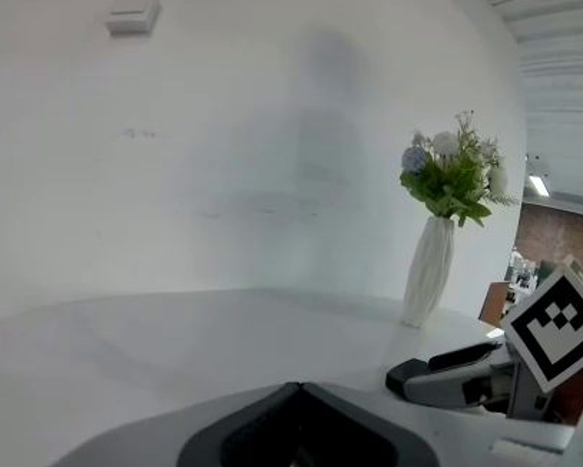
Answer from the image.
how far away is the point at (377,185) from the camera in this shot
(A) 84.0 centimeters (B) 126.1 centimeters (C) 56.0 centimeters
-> (C)
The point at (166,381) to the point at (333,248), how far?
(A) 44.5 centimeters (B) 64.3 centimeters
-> (A)
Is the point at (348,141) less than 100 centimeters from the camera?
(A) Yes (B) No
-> (A)
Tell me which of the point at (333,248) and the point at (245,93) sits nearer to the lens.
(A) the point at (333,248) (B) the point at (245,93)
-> (B)
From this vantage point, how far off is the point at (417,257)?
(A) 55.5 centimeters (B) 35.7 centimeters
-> (B)
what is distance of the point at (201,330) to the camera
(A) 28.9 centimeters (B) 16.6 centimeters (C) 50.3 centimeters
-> (A)
